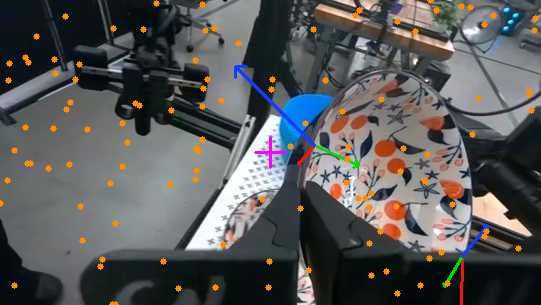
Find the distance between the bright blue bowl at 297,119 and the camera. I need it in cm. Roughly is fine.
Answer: 40
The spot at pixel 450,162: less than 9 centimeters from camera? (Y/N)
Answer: N
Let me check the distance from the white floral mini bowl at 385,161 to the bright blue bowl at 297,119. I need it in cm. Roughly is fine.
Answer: 23
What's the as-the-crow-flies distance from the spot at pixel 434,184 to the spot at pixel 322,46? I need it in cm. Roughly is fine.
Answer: 162
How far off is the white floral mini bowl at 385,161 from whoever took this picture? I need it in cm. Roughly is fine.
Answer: 18
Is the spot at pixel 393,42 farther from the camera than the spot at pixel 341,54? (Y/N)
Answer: N
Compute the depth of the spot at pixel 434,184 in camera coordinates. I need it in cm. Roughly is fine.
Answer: 17
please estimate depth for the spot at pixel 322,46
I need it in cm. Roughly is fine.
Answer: 163
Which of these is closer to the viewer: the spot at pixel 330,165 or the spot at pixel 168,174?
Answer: spot at pixel 330,165
